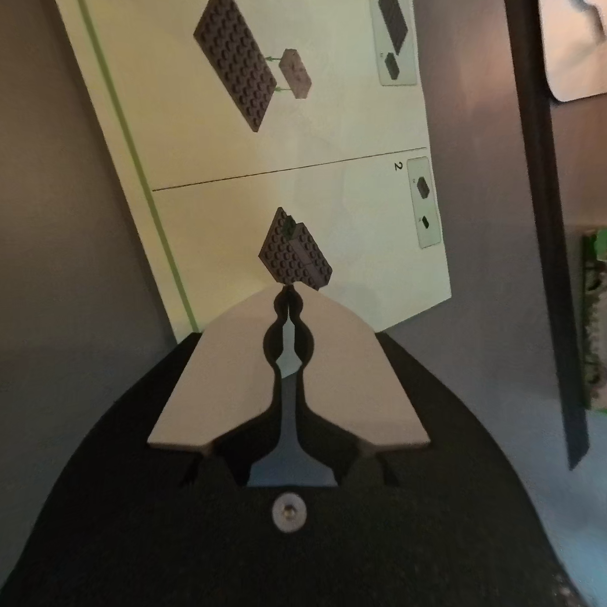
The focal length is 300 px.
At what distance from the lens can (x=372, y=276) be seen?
17.5 cm

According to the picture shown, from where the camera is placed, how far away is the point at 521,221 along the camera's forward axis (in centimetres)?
25.3

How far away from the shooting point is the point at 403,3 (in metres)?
0.172

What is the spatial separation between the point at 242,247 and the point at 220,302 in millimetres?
28

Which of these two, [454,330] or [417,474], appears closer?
[417,474]

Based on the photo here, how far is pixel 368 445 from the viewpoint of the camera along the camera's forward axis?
0.064 meters

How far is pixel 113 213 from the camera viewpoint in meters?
0.112

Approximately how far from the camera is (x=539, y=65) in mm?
252

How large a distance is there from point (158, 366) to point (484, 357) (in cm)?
24.2

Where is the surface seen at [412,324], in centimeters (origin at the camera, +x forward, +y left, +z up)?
(19.7, -7.0, -1.4)

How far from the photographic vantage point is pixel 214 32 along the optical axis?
123 millimetres

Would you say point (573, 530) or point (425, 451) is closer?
point (425, 451)

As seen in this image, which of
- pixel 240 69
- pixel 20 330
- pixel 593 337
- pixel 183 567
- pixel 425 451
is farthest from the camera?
pixel 593 337

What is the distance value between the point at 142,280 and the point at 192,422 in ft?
0.247

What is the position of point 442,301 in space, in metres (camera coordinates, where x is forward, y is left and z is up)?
(0.210, -0.095, 0.001)

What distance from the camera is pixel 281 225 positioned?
14.5cm

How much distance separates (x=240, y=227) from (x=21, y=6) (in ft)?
0.331

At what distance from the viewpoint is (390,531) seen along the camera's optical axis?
48mm

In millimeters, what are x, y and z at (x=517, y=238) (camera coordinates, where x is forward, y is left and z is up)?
(252, -174, 53)

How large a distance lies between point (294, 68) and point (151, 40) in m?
0.063

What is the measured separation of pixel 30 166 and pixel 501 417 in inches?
13.26

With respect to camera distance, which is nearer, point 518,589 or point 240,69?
point 518,589

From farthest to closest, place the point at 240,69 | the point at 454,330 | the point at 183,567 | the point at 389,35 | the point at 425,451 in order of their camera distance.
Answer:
1. the point at 454,330
2. the point at 389,35
3. the point at 240,69
4. the point at 425,451
5. the point at 183,567
